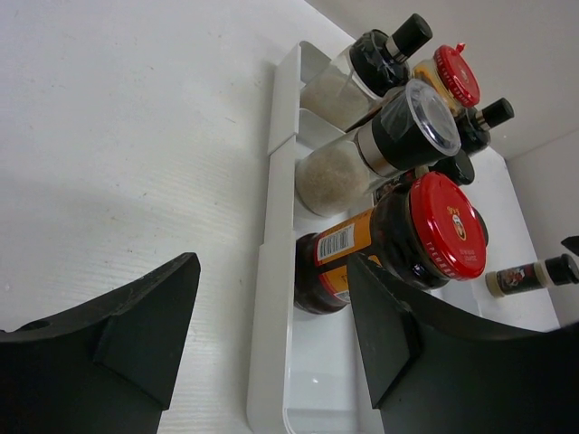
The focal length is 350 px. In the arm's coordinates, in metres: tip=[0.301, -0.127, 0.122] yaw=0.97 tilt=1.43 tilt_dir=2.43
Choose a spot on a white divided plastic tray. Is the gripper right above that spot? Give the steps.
White divided plastic tray: pixel (308, 388)
Spot straight below the gripper: (171, 314)
Offset right in the image ≈ 0.114 m
Offset up in the image ≈ -0.038 m
Image right, in the arm's axes = (cos(yaw), sin(yaw)) = (cos(0.97), sin(0.97)) = (0.565, 0.825)
Image up, in the arm's axes = (-sin(yaw), cos(yaw)) = (-0.825, 0.565)
Move = offset right × image right + offset up × image up = 0.114 × (0.565, 0.825) + (-0.038) × (-0.825, 0.565) = (0.096, 0.073) m
Goal = tip + move = (0.301, -0.127) + (0.096, 0.073) = (0.397, -0.054) m
Distance to move = √(0.096² + 0.073²) = 0.121 m
Lined up (within 0.02 m)? 0.121 ≥ 0.02, so no
